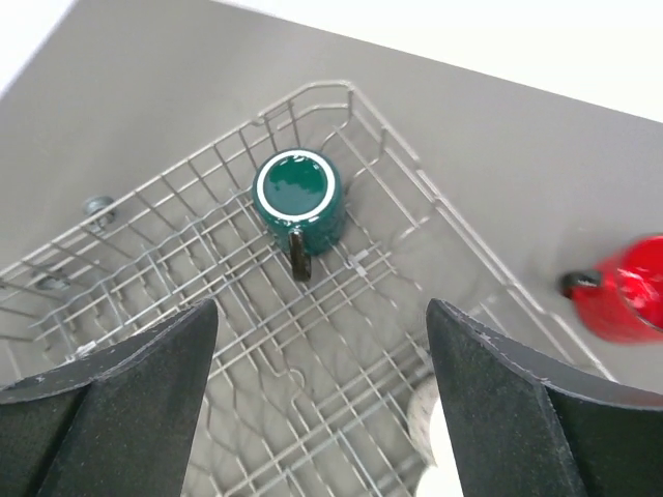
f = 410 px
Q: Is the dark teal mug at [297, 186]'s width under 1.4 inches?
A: no
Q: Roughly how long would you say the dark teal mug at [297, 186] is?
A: 4.2 inches
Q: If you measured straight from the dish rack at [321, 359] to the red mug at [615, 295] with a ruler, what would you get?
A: 10.6 inches
